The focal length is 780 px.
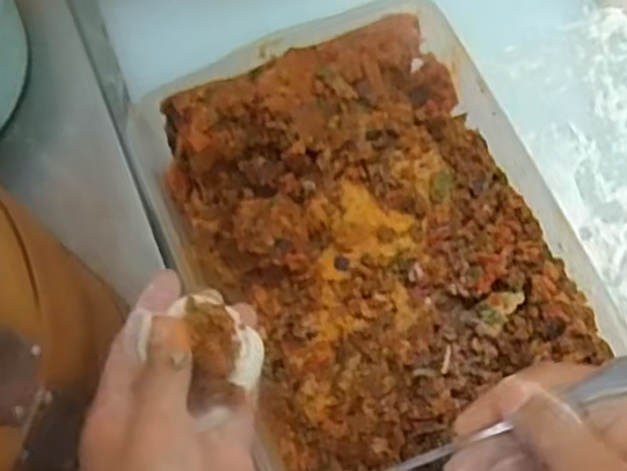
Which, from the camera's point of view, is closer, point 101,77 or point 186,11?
point 101,77

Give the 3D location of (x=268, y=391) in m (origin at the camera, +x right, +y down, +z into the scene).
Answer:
(-0.024, 0.082, 0.413)

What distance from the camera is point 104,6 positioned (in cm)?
60.2

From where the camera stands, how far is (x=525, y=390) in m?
0.292

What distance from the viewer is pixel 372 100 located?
418 mm

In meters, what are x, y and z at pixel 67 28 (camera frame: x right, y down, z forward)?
(-0.176, -0.149, 0.585)

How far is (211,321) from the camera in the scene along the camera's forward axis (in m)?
0.336

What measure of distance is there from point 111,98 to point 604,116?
13.50 inches

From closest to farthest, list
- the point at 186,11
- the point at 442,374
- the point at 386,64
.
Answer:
the point at 442,374, the point at 386,64, the point at 186,11

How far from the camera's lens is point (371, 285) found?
41.3 centimetres

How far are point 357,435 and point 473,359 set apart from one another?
70mm

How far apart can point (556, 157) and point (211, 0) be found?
11.97 inches

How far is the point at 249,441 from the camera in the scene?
33.2 cm

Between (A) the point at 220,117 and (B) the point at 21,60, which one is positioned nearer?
(A) the point at 220,117

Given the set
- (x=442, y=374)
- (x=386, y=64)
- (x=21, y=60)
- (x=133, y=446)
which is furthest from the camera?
(x=21, y=60)

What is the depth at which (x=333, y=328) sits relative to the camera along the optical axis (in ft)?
1.356

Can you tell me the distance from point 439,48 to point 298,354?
19.5 cm

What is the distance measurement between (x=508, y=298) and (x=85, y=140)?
320mm

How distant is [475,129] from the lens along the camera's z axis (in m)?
0.449

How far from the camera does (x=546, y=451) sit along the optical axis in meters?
0.275

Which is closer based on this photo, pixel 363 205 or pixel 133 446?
pixel 133 446

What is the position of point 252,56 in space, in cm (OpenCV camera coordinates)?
(-3.3, -9.9, 43.9)

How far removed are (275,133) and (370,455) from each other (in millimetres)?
171
